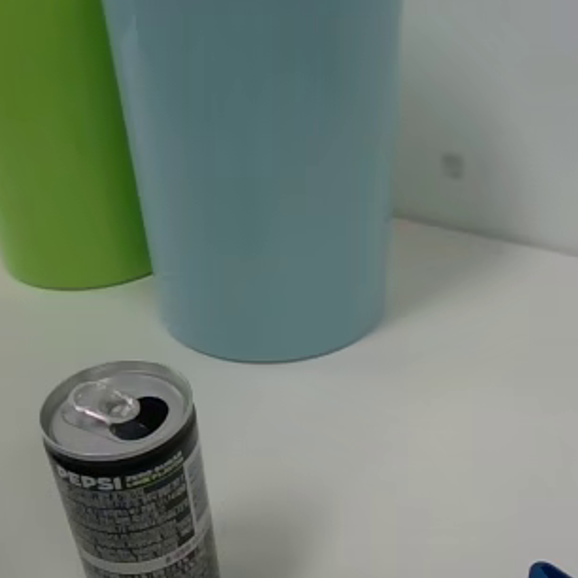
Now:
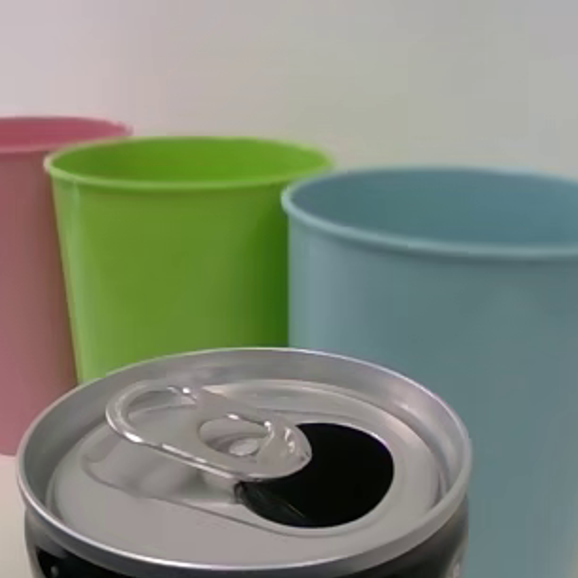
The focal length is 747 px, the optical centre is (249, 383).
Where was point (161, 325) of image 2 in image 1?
[13, 76]
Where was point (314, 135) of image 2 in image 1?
out of view
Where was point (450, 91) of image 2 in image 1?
out of view
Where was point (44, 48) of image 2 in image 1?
out of view
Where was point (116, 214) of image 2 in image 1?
out of view
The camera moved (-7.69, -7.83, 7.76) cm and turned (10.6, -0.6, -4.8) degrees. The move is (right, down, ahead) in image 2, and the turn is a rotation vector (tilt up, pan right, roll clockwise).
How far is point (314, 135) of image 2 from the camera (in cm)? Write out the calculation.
Match in image 1: out of view, so can't triangulate
Estimated depth ≈ 53.9 cm
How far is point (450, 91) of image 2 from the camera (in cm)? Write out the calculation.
Match in image 1: out of view, so can't triangulate
Estimated depth ≈ 47.0 cm
